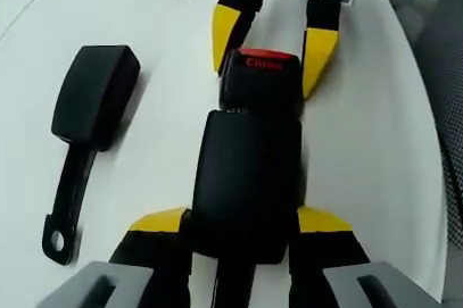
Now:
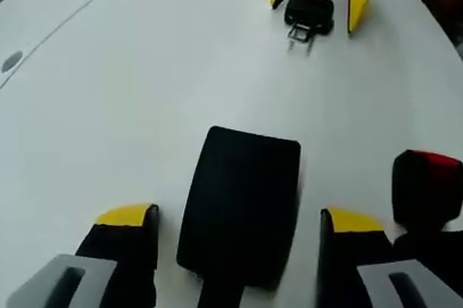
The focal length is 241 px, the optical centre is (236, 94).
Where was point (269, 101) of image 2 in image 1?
[145, 26]
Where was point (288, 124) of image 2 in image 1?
[154, 38]
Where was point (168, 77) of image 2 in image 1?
[85, 25]
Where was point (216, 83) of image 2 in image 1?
[114, 21]
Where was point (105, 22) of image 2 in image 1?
out of view
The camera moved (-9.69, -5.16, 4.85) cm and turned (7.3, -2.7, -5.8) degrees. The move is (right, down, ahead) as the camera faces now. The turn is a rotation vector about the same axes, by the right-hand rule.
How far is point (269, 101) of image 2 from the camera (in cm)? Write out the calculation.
Match in image 1: (145, 26)
Lens distortion: too large to triangulate
Depth by eye ≈ 18.0 cm
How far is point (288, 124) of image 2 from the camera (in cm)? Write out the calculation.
Match in image 1: (154, 38)
Lens distortion: small
Corrected for the turn = (154, 38) rotated by (-7.3, 2.7, 5.8) degrees = (172, 63)
Parallax in x = 172 − 288 = -116 px
Pixels from centre = 172 − 236 = -64 px
Depth = (focal length × move right − pixels from centre × move ahead) ÷ parallax = (241 × (-9.69) − (-64) × 4.85) ÷ (-116) = (-2335.29 − (-310.4)) ÷ (-116) = -2024.89 ÷ (-116) = 17.5 cm
